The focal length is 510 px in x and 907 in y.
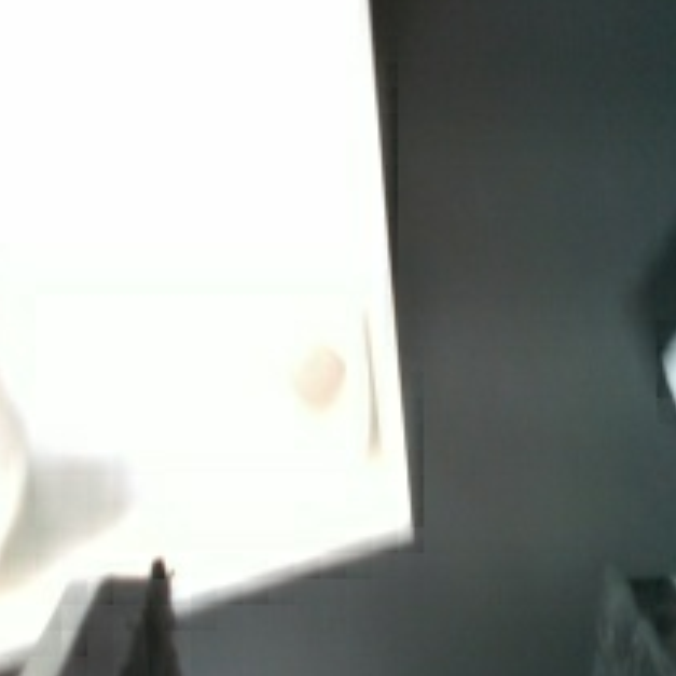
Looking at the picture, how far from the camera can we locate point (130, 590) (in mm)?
78

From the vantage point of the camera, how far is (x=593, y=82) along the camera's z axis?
16.2 cm

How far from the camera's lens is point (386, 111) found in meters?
0.163

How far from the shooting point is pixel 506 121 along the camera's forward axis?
0.535 ft

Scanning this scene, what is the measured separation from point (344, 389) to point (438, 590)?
2.23 inches

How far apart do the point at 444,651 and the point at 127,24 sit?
0.527 ft

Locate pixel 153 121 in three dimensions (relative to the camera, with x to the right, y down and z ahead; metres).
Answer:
(-0.057, -0.038, 0.160)

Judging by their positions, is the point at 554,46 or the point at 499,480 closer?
the point at 554,46

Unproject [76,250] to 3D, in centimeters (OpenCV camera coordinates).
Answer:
(-8.3, -1.6, 16.5)

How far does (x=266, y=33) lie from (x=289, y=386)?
6.3 centimetres

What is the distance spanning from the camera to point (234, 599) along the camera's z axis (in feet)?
0.605

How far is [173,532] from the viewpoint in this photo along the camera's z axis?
0.583 ft

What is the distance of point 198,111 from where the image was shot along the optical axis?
15.9 cm

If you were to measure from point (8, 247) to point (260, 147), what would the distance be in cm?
8.2

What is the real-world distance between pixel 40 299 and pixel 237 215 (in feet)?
0.214

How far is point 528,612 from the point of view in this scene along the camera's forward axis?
0.188 m

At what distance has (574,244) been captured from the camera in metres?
0.169

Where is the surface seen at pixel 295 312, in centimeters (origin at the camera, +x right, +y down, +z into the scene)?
(-1.4, -0.5, 16.8)

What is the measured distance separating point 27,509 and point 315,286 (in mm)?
108
